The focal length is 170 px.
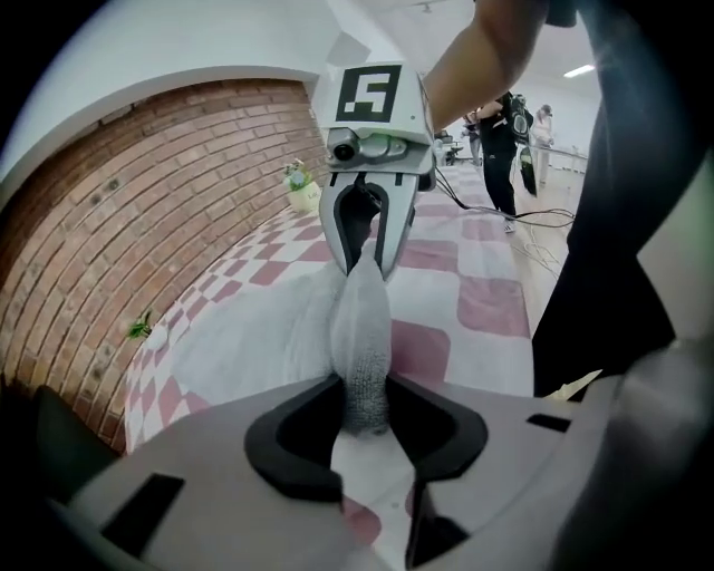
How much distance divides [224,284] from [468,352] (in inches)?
17.86

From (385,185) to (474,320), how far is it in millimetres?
142

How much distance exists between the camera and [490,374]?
0.309 feet

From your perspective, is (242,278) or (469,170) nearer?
(242,278)

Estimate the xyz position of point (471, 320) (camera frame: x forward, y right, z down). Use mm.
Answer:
(127, 95, 28)

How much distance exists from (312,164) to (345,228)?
99.3cm

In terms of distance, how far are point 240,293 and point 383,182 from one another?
0.961ft

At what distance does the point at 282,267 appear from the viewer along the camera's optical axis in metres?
0.290

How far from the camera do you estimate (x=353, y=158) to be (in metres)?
0.130

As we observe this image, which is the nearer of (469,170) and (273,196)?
(469,170)

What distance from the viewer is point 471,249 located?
0.616 ft

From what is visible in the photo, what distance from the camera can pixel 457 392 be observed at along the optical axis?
0.109 meters

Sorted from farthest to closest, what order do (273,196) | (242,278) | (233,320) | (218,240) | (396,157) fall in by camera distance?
(273,196), (218,240), (242,278), (233,320), (396,157)

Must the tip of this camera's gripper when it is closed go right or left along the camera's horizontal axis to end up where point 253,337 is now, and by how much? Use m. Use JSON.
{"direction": "left", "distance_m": 0.138}

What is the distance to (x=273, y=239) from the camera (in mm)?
433

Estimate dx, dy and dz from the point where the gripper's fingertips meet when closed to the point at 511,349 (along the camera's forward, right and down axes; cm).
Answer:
(-1.1, 10.8, -0.6)

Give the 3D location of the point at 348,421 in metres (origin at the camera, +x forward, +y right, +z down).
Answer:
(0.090, -0.007, 0.085)

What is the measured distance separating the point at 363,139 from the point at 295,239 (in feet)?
0.988

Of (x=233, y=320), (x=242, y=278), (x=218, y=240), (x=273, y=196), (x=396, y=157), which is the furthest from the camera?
(x=273, y=196)

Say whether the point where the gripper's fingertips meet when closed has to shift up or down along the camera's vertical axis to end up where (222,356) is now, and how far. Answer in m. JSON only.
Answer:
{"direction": "down", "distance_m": 0.036}

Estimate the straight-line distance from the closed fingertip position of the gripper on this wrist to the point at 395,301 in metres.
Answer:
0.075

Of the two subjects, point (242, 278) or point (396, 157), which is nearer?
point (396, 157)

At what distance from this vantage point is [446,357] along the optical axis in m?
0.114

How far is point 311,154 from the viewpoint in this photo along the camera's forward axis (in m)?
0.815

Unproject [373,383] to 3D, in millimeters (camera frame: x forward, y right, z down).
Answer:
(94, 8, 57)

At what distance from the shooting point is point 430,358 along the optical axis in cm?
11.8

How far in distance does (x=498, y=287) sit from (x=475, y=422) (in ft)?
0.481
